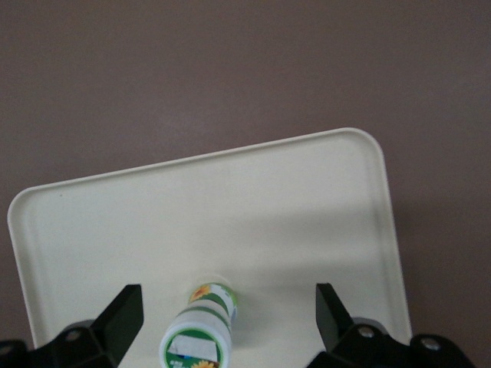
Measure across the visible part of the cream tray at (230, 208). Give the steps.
True size: about 38.7 cm
Opposite edges: (25, 303), (394, 234)
Size in the image = sqrt((394 - 25)^2 + (303 - 234)^2) = 375 px
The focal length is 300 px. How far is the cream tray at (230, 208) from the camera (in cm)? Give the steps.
Depth = focal length * true size / size in the image = 300 * 38.7 / 375 = 31.0 cm
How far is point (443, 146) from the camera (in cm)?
28.5
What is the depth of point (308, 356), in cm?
29.9
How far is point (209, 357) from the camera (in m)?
0.222
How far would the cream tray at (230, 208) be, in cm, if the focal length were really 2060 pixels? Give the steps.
Depth = focal length * true size / size in the image = 2060 * 38.7 / 375 = 212.6 cm
